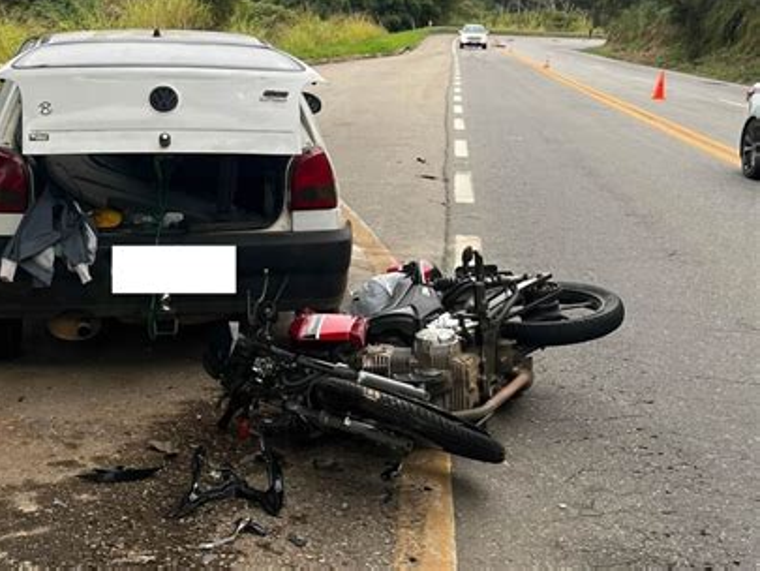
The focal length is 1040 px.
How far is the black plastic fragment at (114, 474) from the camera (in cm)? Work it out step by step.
Endpoints: (76, 475), (160, 470)
Actual size ≈ 29.2 cm
Size in the image = √((160 − 76)² + (475 − 470)²) = 84 px
Depth = focal length × actual size ÷ size in the image = 1040 × 29.2 ÷ 84 = 361.5 cm
